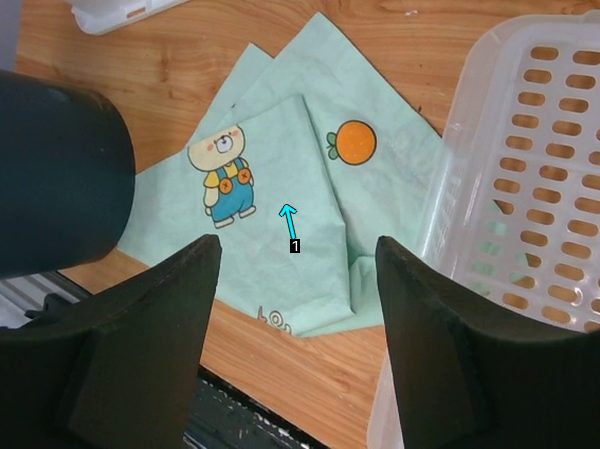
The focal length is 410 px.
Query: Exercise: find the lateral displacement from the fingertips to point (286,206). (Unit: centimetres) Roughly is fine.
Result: left: 2 centimetres
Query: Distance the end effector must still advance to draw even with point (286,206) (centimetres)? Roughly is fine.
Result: 14 centimetres
